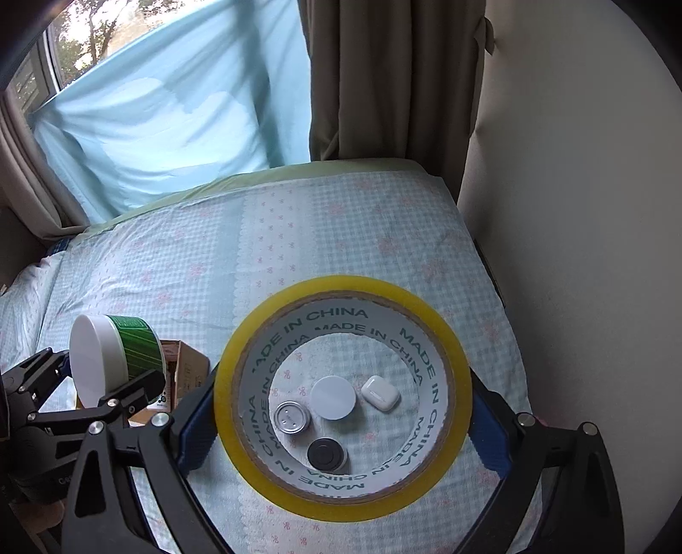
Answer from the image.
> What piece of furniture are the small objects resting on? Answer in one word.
Bed
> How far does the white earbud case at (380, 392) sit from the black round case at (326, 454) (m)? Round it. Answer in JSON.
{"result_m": 0.13}
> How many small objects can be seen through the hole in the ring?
Four
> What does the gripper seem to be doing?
Holding a roll of tape
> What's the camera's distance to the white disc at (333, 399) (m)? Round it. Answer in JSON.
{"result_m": 0.37}
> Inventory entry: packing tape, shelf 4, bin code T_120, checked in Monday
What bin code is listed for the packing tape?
T_120
